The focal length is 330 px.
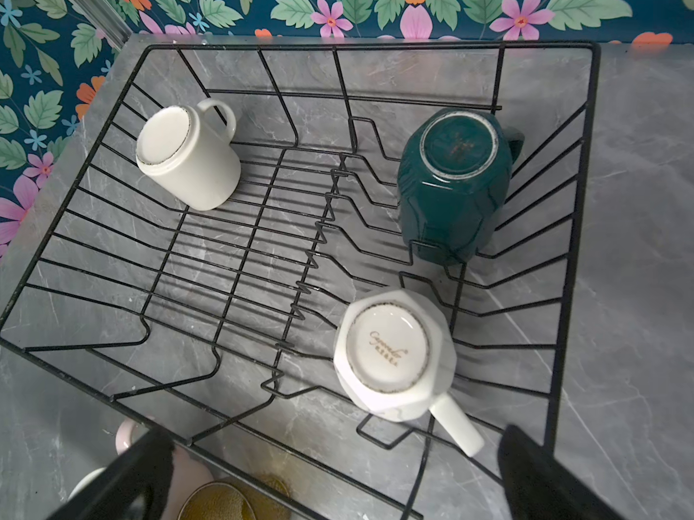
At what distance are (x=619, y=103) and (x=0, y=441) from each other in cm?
79.9

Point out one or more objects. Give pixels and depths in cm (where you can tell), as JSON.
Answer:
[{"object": "faceted white mug", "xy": [393, 362], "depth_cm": 18.1}, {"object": "dark green mug", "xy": [449, 191], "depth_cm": 20.7}, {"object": "black wire dish rack", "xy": [373, 46]}]

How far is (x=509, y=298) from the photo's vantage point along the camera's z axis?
1.011 ft

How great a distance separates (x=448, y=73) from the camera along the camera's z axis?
398 millimetres

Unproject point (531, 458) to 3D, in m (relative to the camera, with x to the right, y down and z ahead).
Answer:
(0.043, 0.044, 0.081)

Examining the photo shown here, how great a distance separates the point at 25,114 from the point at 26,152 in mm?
60

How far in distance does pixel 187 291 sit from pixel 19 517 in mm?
304

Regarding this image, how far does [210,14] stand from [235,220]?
0.350 metres

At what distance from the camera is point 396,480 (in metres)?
0.284

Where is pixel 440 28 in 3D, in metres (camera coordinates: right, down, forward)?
(0.115, -0.270, 0.419)

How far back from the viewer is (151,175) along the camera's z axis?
0.327m

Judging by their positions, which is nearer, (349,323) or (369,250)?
(349,323)

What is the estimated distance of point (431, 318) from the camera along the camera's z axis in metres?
0.189

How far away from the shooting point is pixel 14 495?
0.365 metres

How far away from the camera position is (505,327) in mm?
302

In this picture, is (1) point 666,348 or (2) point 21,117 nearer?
(1) point 666,348

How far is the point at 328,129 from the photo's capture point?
0.414 meters

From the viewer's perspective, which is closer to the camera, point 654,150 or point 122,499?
point 122,499
